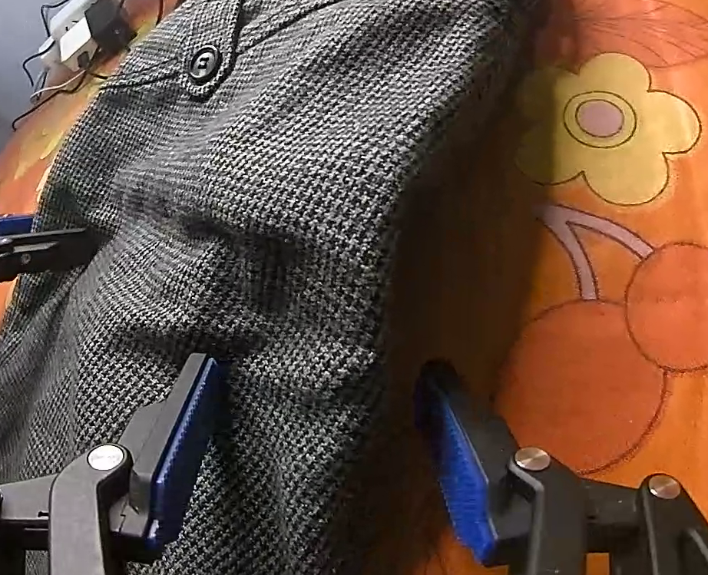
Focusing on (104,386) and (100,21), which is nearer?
(104,386)

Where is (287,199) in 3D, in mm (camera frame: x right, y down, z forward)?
(-16, -21, 110)

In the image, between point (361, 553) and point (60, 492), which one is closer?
point (60, 492)

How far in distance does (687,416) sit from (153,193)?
0.184 metres

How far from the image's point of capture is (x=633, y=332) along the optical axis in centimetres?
10.9

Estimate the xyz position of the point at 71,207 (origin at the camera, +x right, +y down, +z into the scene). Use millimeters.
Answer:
(-143, -39, 207)

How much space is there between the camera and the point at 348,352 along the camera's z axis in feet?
0.340

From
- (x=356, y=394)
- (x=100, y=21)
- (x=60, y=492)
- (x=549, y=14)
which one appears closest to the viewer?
(x=60, y=492)

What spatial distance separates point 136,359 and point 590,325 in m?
0.129

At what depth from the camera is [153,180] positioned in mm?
162

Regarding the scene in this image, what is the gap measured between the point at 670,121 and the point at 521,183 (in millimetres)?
60

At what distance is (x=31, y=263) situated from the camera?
18.1 centimetres

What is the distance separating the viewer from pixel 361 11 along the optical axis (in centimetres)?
13.1

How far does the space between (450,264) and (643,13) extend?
14.1 cm

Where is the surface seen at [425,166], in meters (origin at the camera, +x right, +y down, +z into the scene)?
(0.017, -0.028, 0.109)

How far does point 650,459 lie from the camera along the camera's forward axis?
0.094m

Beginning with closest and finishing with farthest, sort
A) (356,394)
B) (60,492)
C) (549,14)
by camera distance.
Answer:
(60,492) → (356,394) → (549,14)

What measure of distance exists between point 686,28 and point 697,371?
13.7 cm

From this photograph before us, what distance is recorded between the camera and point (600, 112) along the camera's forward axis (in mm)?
139

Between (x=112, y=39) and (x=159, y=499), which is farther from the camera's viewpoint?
(x=112, y=39)

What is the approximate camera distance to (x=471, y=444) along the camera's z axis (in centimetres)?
8.6

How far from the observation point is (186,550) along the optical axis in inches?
4.00

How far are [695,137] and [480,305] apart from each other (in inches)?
3.68
